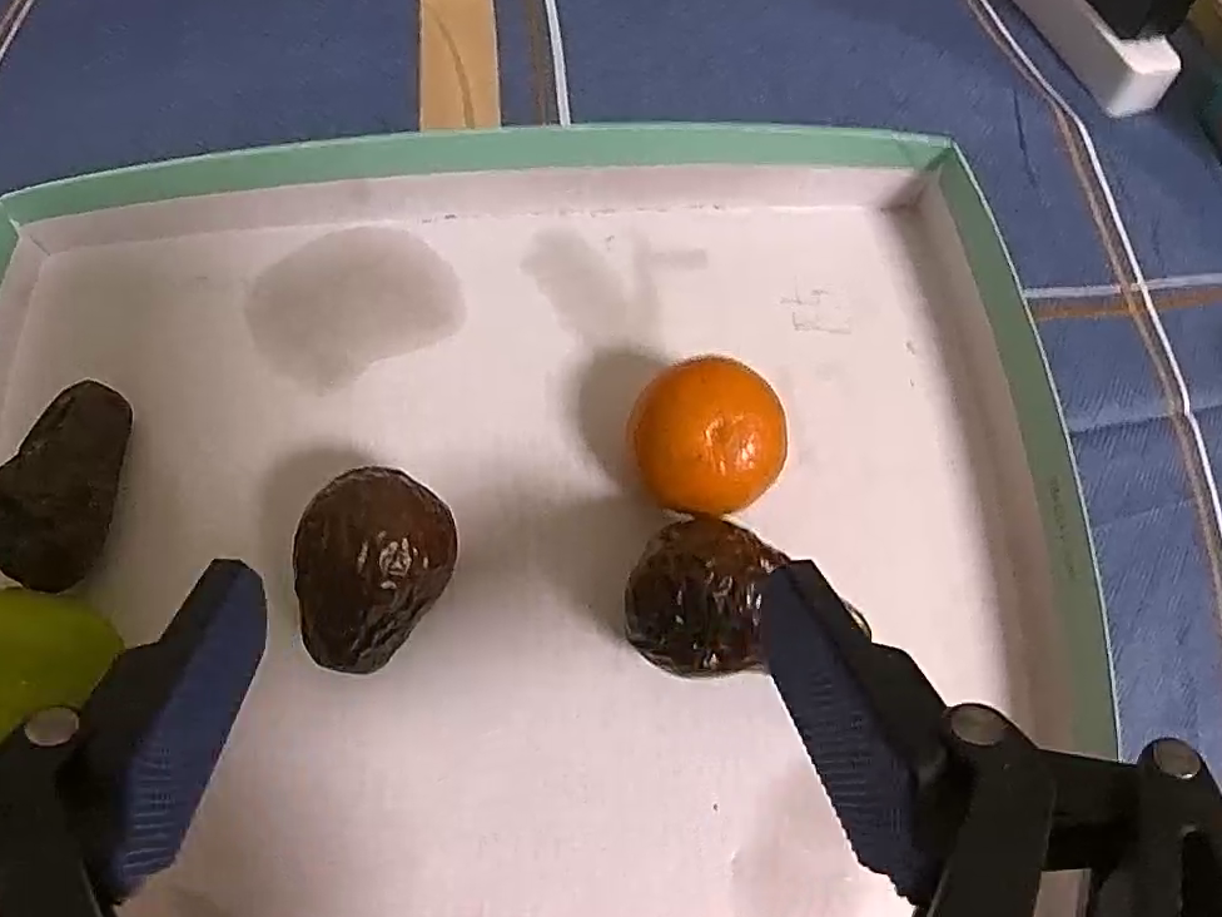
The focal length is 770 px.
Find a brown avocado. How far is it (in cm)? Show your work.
Position in the image: (374, 566)
Endpoints: (299, 518), (423, 616)
Size in the image = sqrt((423 - 299)^2 + (616 - 518)^2) = 158 px
Real size: about 3.2 cm
Distance from the camera = focal length * real size / size in the image = 770 * 3.2 / 158 = 15.6 cm
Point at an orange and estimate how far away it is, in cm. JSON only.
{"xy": [708, 434], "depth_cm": 15.5}
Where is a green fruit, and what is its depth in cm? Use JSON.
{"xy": [15, 658], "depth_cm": 13.2}
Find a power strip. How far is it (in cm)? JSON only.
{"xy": [1073, 6], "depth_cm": 23.4}
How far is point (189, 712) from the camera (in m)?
0.08
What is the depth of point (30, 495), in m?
0.15
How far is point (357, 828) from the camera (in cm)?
14.5
